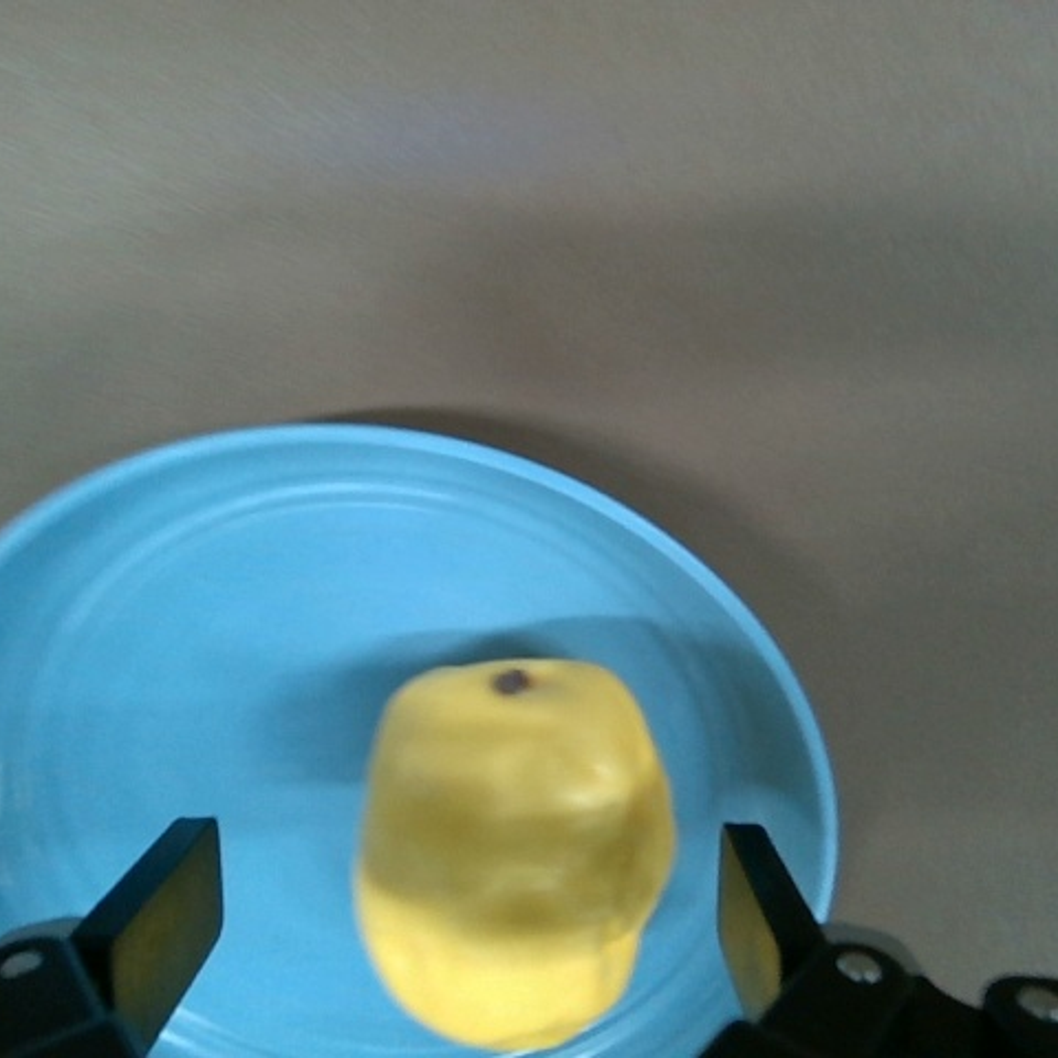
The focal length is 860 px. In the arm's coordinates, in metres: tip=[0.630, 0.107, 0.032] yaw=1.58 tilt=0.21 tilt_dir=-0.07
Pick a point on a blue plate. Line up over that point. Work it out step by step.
Blue plate: at (184, 640)
Where the gripper would land: (478, 842)
Error right in the image ≈ -0.062 m
Error up in the image ≈ 0.032 m
Image right, in the arm's axes = (cos(yaw), sin(yaw)) = (cos(1.58), sin(1.58)) = (-0.009, 1.000)
Image up, in the arm's axes = (-sin(yaw), cos(yaw)) = (-1.000, -0.009)
Move = error right × image right + error up × image up = -0.062 × (-0.009, 1.000) + 0.032 × (-1.000, -0.009) = (-0.031, -0.062) m
Goal = tip + move = (0.630, 0.107) + (-0.031, -0.062) = (0.599, 0.045) m
Distance to move = √((-0.031)² + (-0.062)²) = 0.069 m
Lined up before the move (within 0.02 m)? 0.069 ≥ 0.02, so no
